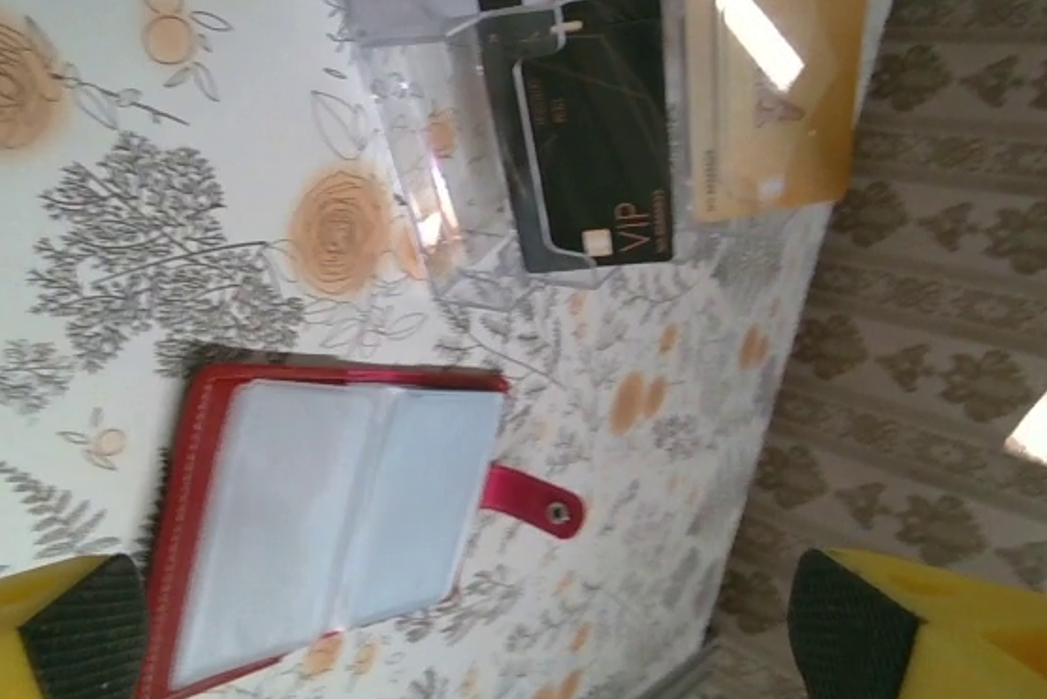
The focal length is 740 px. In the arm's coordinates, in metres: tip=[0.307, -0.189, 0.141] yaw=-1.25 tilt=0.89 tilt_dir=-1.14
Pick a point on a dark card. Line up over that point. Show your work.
Dark card: pixel (594, 129)
Going straight down, the gripper lands at: (39, 350)
Offset right in the image ≈ 0.152 m
Offset up in the image ≈ 0.038 m
Image right, in the arm's axes = (cos(yaw), sin(yaw)) = (cos(-1.25), sin(-1.25)) = (0.315, -0.949)
Image up, in the arm's axes = (-sin(yaw), cos(yaw)) = (0.949, 0.315)
Move = offset right × image right + offset up × image up = 0.152 × (0.315, -0.949) + 0.038 × (0.949, 0.315) = (0.084, -0.132) m
Target = tip + move = (0.307, -0.189) + (0.084, -0.132) = (0.391, -0.321) m
Distance to move = √(0.084² + (-0.132)²) = 0.156 m
Already lined up (within 0.02 m)? 0.156 ≥ 0.02, so no
